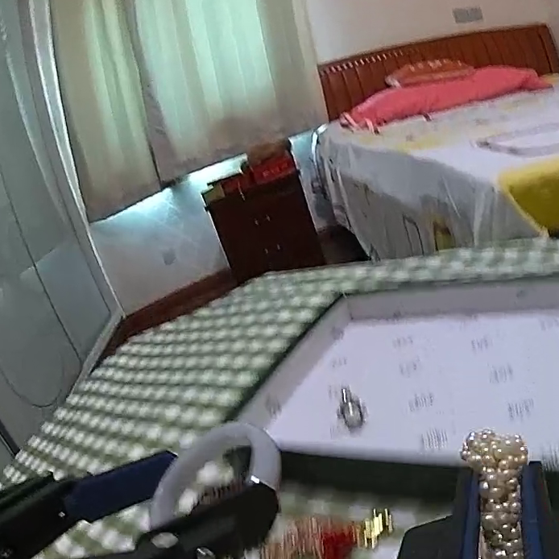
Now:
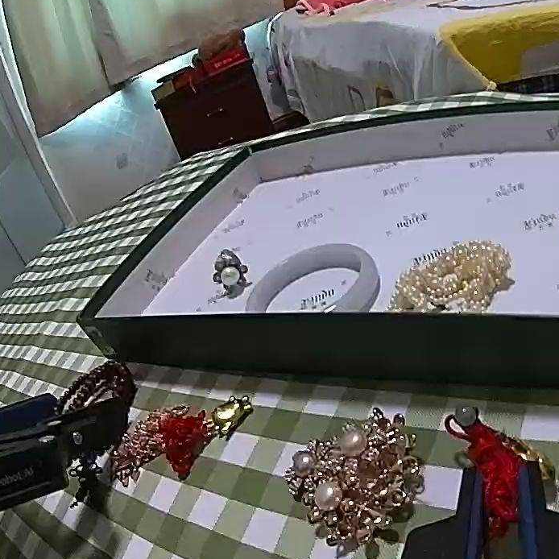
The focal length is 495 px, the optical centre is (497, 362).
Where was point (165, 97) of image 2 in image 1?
[215, 201]
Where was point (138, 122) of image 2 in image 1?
[187, 221]
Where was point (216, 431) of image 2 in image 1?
[364, 538]
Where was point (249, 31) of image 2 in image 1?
[295, 141]
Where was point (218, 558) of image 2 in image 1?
out of view
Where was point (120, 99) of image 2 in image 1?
[169, 196]
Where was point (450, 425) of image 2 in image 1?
hidden
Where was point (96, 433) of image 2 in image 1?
[249, 536]
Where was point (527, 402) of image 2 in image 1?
out of view
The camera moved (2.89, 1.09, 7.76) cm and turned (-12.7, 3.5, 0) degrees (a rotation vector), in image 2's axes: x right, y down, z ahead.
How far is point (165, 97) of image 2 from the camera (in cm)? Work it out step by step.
In image 1: (215, 201)
Lens distortion: too large to triangulate
Depth ≈ 150.3 cm
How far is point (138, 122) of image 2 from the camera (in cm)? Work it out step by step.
In image 1: (187, 221)
Lens distortion: too large to triangulate
Depth ≈ 174.1 cm
